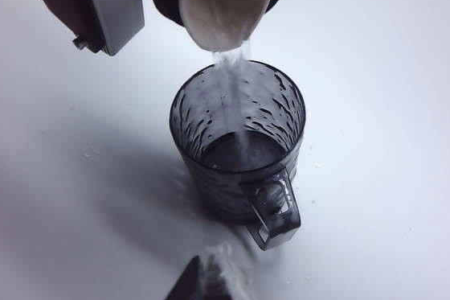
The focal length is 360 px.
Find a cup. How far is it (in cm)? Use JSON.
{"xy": [237, 138], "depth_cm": 28.3}
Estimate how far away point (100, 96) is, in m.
0.339
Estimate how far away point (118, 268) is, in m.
0.257
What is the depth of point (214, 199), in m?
0.235
